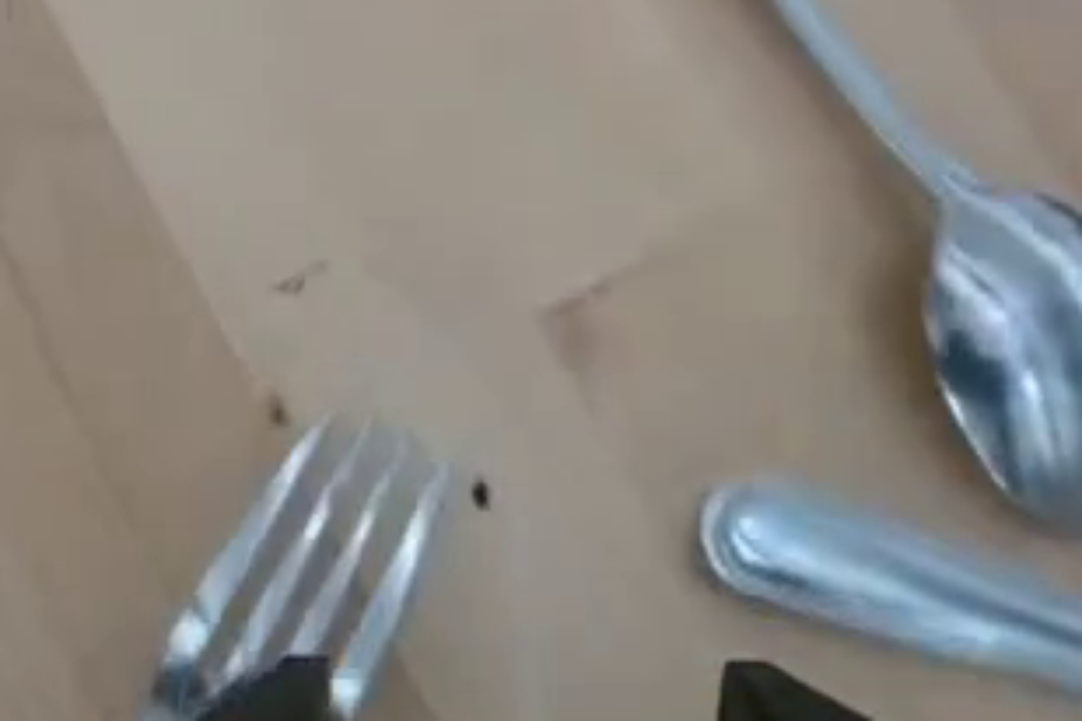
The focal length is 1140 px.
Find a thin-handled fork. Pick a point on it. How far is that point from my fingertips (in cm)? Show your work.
Where the fingertips would meet: at (534, 696), depth ≈ 10.9 cm
Thin-handled fork: at (351, 498), depth ≈ 17.9 cm
Forward = object depth − fingertip depth = 17.9 − 10.9 = 7.0 cm
Right of the fingertips ≈ -2.2 cm
Down from the fingertips ≈ -1.9 cm
Total distance = √(forward² + right² + down²) = √(7.0² + (-2.2)² + (-1.9)²) = 7.6 cm
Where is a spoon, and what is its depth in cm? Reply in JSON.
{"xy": [1034, 320], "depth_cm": 17.8}
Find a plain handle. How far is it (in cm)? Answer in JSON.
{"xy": [810, 554], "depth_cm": 17.6}
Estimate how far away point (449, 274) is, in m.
0.184
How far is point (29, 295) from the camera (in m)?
0.182
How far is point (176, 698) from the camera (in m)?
0.167
